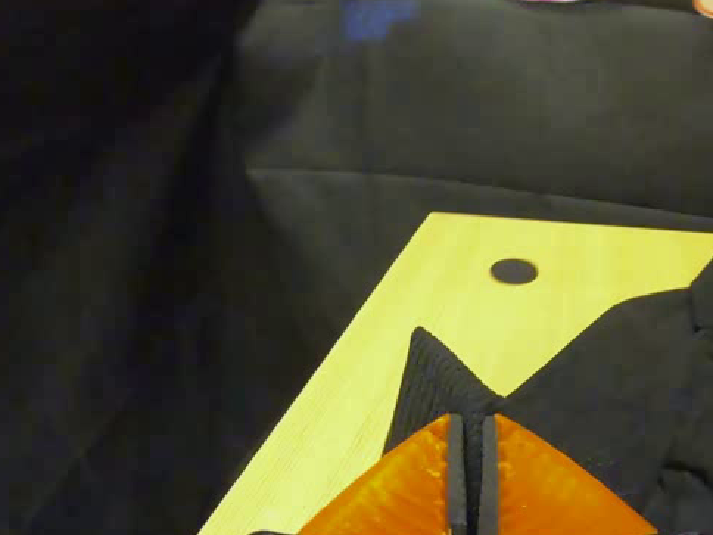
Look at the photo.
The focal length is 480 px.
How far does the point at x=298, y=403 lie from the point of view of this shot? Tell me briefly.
Approximately 354mm.
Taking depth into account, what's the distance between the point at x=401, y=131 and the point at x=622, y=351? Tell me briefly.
About 580mm apart.
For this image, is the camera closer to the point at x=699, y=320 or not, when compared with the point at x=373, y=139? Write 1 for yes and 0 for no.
1
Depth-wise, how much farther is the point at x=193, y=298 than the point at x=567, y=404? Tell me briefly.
Approximately 438mm.
